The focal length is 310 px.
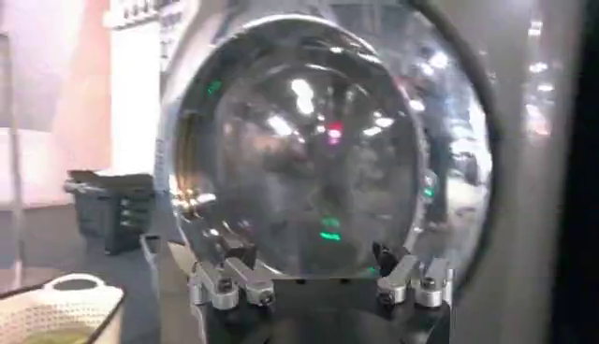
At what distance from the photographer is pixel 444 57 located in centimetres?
34.2

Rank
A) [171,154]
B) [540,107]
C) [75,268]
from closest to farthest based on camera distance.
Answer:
1. [540,107]
2. [171,154]
3. [75,268]

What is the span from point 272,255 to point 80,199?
61.02 inches

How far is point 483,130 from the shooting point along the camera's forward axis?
1.155 feet

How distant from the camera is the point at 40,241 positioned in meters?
1.821

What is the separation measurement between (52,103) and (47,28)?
0.339m

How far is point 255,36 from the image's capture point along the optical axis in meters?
0.435

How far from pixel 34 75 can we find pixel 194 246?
4.655ft

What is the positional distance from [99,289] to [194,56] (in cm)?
67.2

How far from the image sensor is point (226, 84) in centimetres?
51.3

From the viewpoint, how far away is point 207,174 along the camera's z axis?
0.565 meters

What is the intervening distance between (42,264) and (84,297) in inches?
39.68

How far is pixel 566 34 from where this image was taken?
0.323 meters

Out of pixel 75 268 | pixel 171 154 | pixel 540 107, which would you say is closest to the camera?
pixel 540 107

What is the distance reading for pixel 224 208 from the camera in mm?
571

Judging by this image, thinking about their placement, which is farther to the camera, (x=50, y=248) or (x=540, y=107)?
(x=50, y=248)

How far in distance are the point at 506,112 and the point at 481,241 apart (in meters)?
0.155

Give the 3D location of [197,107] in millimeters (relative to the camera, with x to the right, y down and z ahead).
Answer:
(-177, -117, 520)

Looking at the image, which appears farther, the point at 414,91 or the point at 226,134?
the point at 226,134

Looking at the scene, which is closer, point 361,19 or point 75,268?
point 361,19

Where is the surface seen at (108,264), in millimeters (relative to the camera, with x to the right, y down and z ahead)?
(-956, 432, 1490)

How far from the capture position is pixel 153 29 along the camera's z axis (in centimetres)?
175.9

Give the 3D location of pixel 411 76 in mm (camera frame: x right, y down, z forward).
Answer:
(127, -117, 353)
